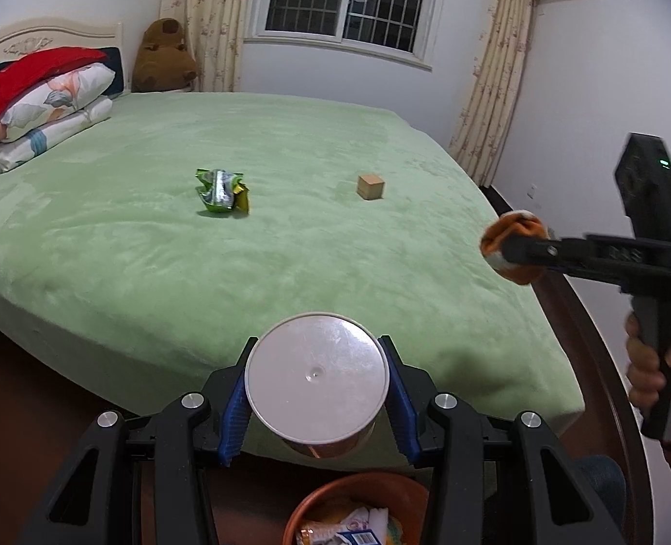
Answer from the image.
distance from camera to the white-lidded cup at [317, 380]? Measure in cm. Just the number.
8.7
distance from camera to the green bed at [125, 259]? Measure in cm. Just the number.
28.7
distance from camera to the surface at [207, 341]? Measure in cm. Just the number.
25.0
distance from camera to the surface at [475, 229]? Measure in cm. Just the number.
49.4
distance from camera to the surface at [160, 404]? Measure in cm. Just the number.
31.1
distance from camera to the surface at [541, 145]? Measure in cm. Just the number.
162.2
